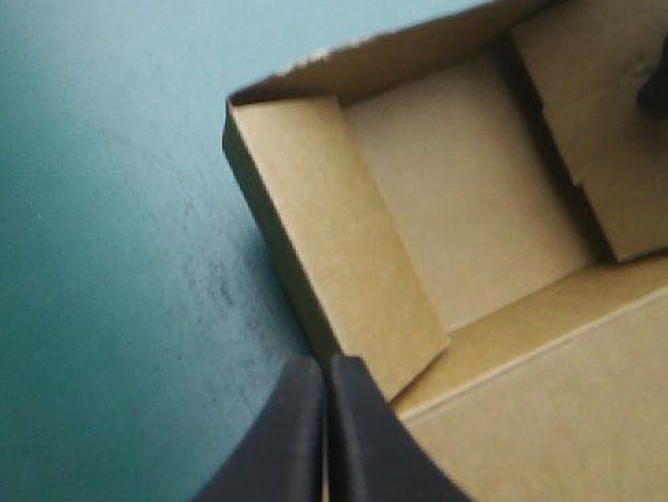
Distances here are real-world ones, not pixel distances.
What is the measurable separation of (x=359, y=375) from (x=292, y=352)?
0.353 m

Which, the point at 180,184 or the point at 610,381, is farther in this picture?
the point at 180,184

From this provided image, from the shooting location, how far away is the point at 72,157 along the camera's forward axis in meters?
0.510

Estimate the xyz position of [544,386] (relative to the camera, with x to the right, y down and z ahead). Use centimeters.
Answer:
(10.8, 6.9, 35.2)

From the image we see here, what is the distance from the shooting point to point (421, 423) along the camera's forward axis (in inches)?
13.11

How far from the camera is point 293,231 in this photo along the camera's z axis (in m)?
0.344

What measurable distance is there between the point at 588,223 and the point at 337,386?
449 mm

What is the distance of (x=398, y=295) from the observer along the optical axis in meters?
0.407

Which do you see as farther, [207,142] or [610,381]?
[207,142]

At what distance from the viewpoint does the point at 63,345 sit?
450mm

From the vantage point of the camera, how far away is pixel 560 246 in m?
0.501

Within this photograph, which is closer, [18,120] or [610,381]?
[610,381]

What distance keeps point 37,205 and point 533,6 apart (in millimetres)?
377

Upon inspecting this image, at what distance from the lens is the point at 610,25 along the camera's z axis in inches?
17.52

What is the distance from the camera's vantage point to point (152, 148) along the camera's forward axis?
0.518 m

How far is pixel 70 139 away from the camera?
51.7cm

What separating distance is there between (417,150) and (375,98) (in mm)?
52

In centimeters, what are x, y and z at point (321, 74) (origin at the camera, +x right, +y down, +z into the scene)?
(-0.8, -10.5, 39.7)

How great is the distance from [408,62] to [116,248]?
243mm

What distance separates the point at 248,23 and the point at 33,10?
0.184 meters

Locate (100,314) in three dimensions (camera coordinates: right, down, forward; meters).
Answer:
(-0.160, 0.043, 0.460)
